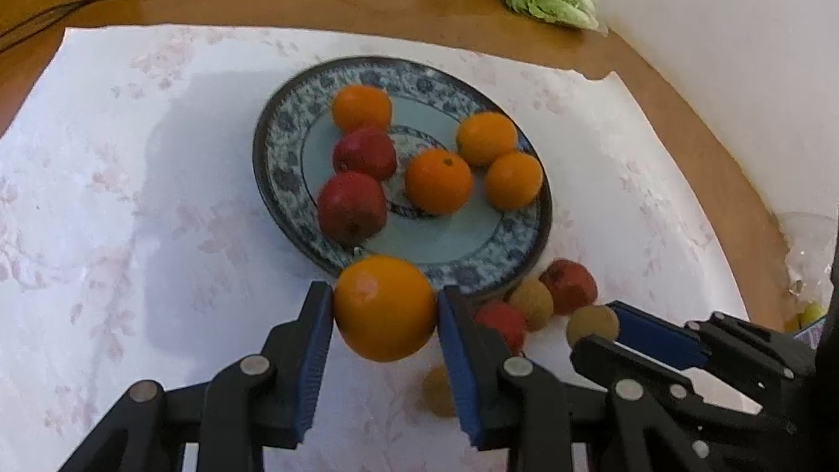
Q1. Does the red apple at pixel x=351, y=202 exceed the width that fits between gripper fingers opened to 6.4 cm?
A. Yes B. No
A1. B.

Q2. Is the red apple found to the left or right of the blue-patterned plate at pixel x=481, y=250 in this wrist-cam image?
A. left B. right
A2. A.

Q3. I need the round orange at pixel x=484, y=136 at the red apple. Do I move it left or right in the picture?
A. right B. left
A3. B.

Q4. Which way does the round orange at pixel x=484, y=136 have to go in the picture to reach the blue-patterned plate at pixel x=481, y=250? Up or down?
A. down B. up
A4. A.

